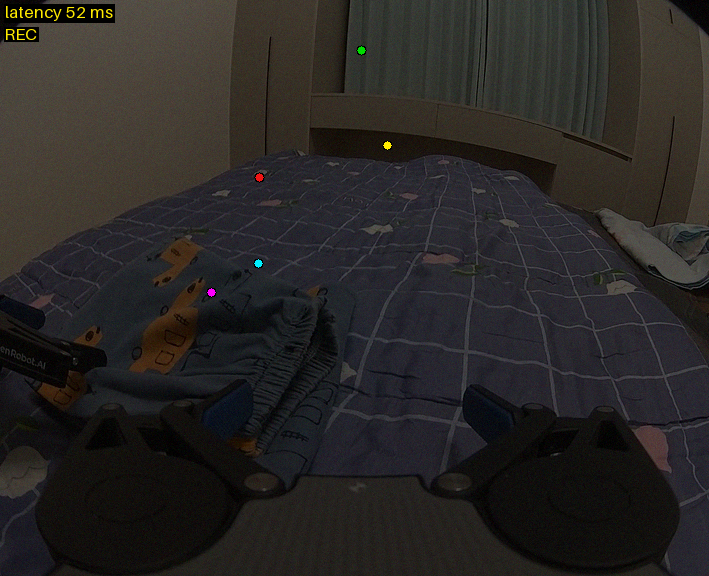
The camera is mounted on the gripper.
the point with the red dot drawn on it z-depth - 826mm
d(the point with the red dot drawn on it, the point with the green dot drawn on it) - 1648mm
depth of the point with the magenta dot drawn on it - 217mm
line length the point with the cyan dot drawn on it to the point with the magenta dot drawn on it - 146mm
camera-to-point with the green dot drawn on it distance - 1707mm
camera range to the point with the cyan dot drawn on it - 358mm
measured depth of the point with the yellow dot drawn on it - 1718mm
